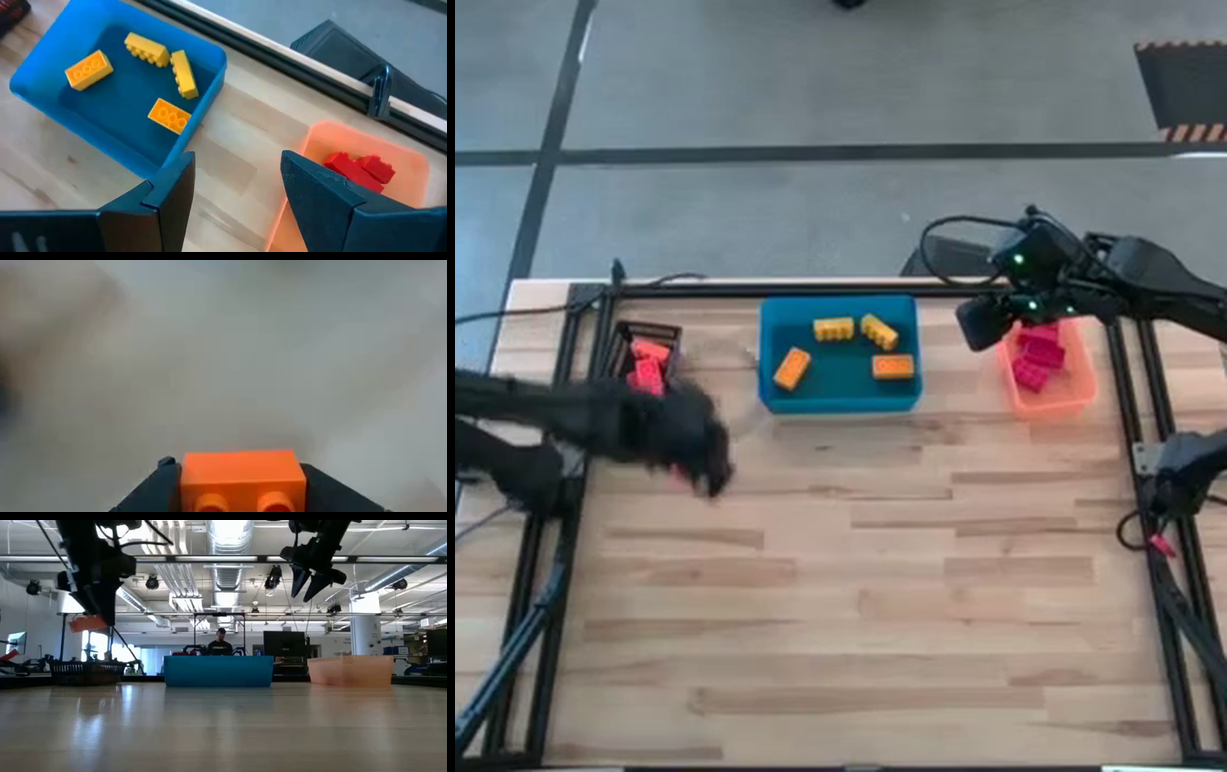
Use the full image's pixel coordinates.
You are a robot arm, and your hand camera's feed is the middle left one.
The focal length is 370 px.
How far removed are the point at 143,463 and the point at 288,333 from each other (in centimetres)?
11.8

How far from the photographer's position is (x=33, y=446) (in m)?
0.218

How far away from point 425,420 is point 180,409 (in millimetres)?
147

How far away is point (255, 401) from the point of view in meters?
0.221

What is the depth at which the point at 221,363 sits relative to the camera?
0.223 meters

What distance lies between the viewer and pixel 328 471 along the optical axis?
218 mm

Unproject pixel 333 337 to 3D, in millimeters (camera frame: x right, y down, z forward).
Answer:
(66, -29, 225)

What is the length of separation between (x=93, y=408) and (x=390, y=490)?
7.30 inches

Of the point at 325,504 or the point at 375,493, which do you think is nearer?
the point at 325,504

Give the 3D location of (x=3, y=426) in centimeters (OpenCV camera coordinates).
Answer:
(-13.7, 2.5, 21.9)

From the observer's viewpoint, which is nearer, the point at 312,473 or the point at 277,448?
the point at 312,473

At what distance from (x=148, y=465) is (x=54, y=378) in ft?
0.258

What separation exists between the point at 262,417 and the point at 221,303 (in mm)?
73

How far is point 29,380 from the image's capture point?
221 millimetres

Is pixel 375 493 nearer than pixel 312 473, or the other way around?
pixel 312 473

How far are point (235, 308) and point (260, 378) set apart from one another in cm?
4.4

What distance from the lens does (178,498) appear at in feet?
0.275

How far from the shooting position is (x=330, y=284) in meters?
0.228

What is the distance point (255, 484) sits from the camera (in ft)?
0.282

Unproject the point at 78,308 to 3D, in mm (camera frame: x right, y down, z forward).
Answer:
(-90, -48, 226)

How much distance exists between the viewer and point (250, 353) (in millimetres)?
224
